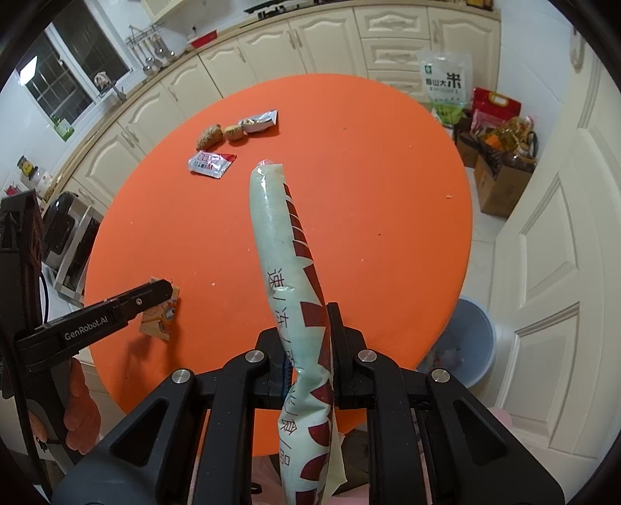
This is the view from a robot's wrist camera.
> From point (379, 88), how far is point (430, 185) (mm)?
197 mm.
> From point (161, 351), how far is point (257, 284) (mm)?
113 mm.
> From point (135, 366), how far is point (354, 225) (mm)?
243 mm.
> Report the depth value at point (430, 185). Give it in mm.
174 mm.
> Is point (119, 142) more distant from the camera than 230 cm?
No.
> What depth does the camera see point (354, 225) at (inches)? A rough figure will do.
7 in.
